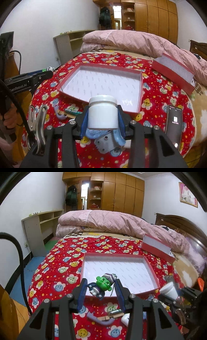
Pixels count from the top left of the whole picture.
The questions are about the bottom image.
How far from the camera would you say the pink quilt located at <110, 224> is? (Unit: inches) 28.0
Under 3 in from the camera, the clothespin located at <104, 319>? No
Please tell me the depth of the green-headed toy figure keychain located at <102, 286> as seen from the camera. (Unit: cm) 10.6
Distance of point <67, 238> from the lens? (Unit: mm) 547
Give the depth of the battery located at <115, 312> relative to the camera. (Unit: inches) 6.9
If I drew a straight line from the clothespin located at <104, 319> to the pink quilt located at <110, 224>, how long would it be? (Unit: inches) 29.5
